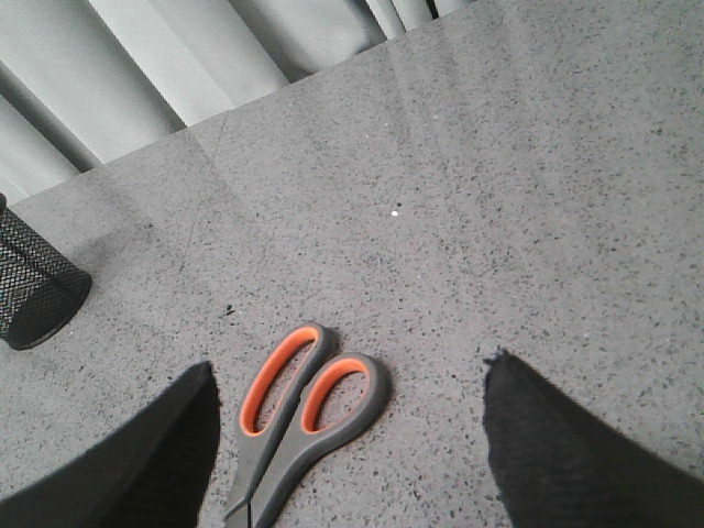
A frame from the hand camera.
Which is the more distant of pixel <516, 310> and pixel <482, 446>?

pixel <516, 310>

what is distance between pixel <482, 446> and pixel <516, 310>
[cm]

7.0 cm

i need the depth for pixel <183, 165>
[cm]

54.9 cm

What is the distance between the camera and pixel <47, 286>? [cm]

43.7 cm

I want to know how far pixel <47, 286> is from pixel <183, 165>. [cm]

17.6 cm

